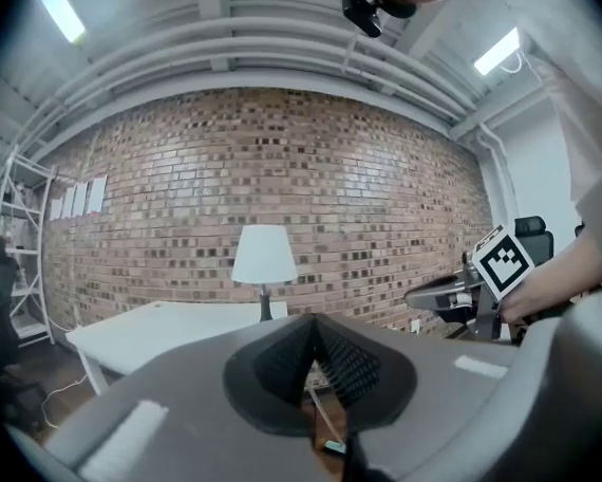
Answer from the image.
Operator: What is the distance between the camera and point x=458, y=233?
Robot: 120.1 cm.
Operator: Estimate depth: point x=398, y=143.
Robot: 115.2 cm.
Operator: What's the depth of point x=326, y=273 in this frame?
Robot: 95.0 cm.
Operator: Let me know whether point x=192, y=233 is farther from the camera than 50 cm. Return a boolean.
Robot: True
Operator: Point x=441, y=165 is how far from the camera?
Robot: 124.6 cm.
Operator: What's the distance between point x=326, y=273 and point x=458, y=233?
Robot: 150.7 cm.
